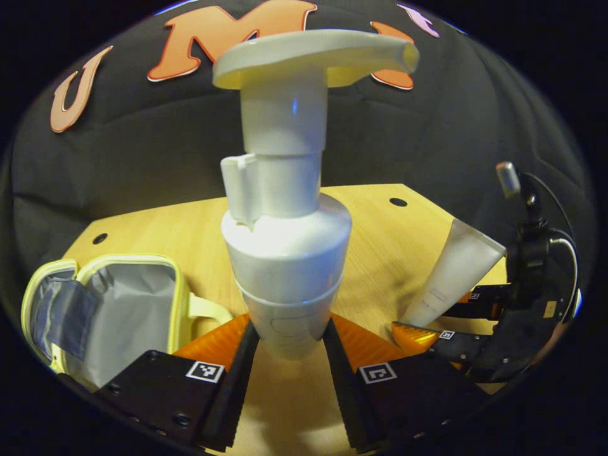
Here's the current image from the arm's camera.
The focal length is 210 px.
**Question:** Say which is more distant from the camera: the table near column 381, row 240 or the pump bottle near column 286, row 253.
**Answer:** The table is deeper.

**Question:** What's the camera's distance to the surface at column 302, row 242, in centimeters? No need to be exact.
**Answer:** Looks like 7cm.

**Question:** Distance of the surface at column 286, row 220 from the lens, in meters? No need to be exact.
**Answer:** Approximately 0.07m.

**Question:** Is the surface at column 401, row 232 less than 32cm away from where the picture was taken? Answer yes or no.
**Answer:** No.

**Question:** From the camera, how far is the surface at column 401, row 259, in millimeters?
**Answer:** Maybe 347mm.

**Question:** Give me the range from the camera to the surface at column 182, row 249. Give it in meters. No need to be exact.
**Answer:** It's about 0.36m away.

